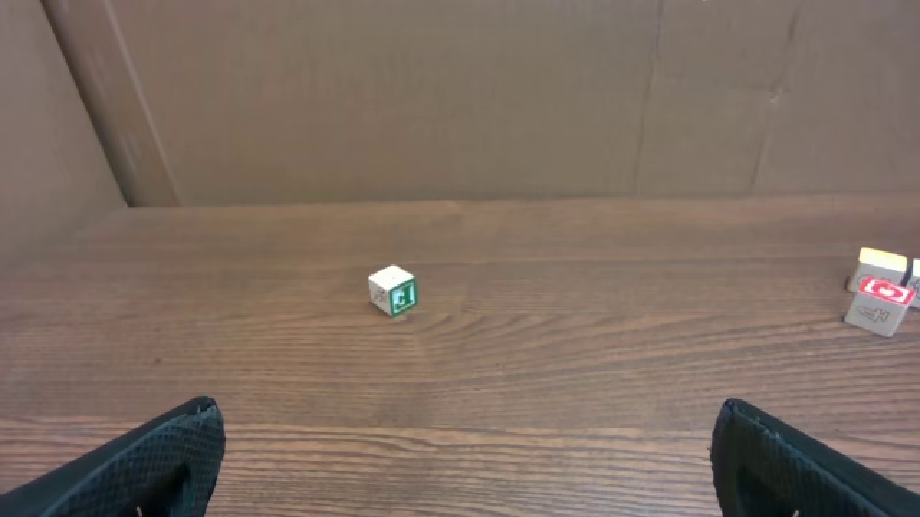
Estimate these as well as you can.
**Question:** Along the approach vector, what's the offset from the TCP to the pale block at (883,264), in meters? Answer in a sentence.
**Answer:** Along the tool axis, the pale block at (883,264) sits beyond the tool tip by 0.269 m.

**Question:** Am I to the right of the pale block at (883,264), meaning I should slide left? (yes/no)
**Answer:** No

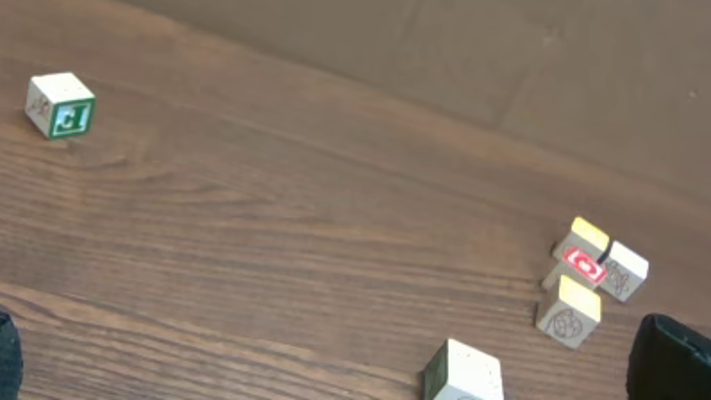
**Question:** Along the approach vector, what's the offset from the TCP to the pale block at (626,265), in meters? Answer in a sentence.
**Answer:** Along the tool axis, the pale block at (626,265) sits beyond the tool tip by 0.294 m.

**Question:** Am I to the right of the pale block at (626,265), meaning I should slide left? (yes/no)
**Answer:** No

